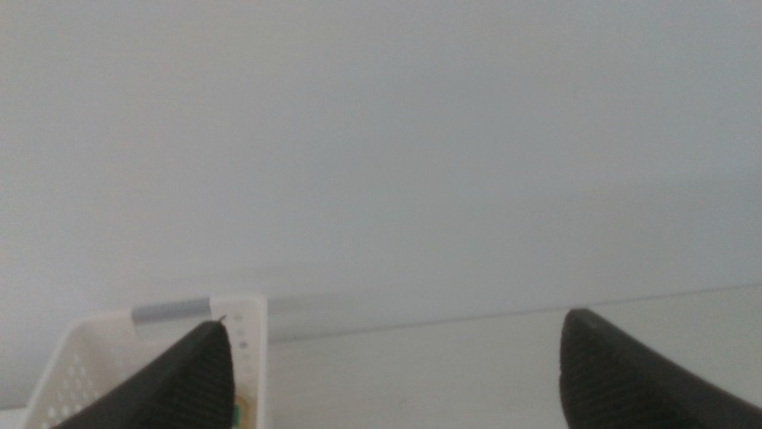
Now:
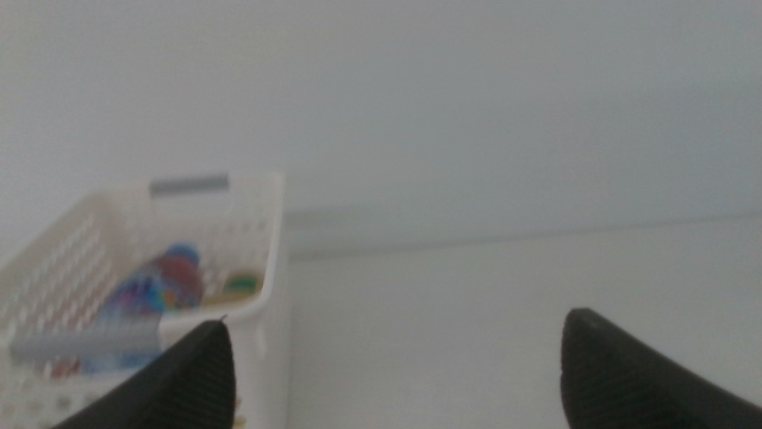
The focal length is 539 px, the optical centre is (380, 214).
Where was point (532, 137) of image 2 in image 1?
[509, 228]
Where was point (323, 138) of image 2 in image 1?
[303, 235]
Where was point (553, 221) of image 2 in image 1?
[526, 297]
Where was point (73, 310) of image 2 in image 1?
out of view
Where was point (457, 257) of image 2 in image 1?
[434, 340]
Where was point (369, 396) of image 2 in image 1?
out of view
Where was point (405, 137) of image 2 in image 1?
[385, 232]
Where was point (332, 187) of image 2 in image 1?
[313, 276]
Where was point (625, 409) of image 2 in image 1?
on the gripper
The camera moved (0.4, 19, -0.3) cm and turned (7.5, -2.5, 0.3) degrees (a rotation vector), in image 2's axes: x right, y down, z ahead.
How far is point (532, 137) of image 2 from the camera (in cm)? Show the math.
In image 1: (509, 228)
Lens distortion: small
Corrected for the turn = (509, 228) rotated by (-7.5, 2.5, -0.3) degrees = (536, 299)
Shift in y = 299 - 137 = 162 px
Pixels from centre = 299 - 214 = 85 px
Depth = (focal length * move down - pixels from centre * move ahead) / shift = (539 * 19 - 85 * (-0.3)) / 162 = (10241 - (-25.5)) / 162 = 10266.5 / 162 = 63.4 cm
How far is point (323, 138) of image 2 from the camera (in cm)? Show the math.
In image 1: (303, 235)
Lens distortion: small
Corrected for the turn = (303, 235) rotated by (-7.5, 2.5, -0.3) degrees = (326, 306)
Shift in y = 306 - 138 = 168 px
Pixels from centre = 306 - 214 = 92 px
Depth = (focal length * move down - pixels from centre * move ahead) / shift = (539 * 19 - 92 * (-0.3)) / 168 = (10241 - (-27.6)) / 168 = 10268.6 / 168 = 61.1 cm
